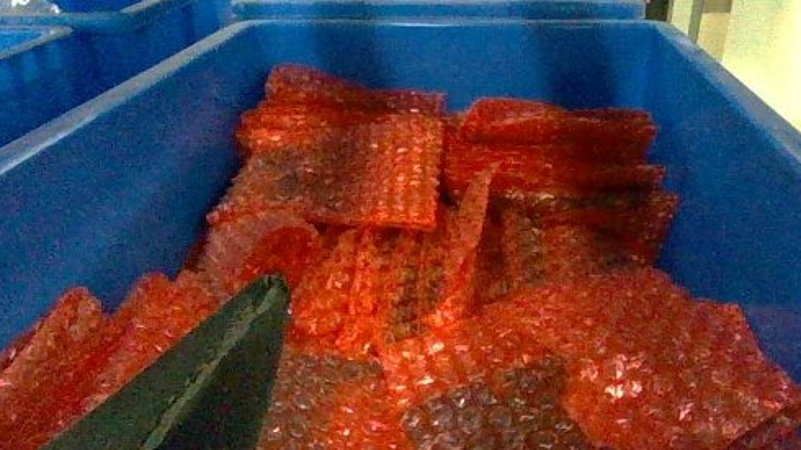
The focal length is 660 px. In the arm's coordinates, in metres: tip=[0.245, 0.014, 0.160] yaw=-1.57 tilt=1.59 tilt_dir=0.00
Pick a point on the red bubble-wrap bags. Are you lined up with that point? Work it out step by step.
Red bubble-wrap bags: pixel (378, 180)
Going straight down, the gripper lands: below the image
Error right in the image ≈ -0.077 m
Error up in the image ≈ 0.261 m
Image right, in the arm's axes = (cos(yaw), sin(yaw)) = (cos(-1.57), sin(-1.57)) = (0.001, -1.000)
Image up, in the arm's axes = (-sin(yaw), cos(yaw)) = (1.000, 0.001)
Move = error right × image right + error up × image up = -0.077 × (0.001, -1.000) + 0.261 × (1.000, 0.001) = (0.261, 0.077) m
Target = tip + move = (0.245, 0.014) + (0.261, 0.077) = (0.506, 0.091) m
Distance to move = √(0.261² + 0.077²) = 0.272 m
Lined up (within 0.02 m)? 0.272 ≥ 0.02, so no
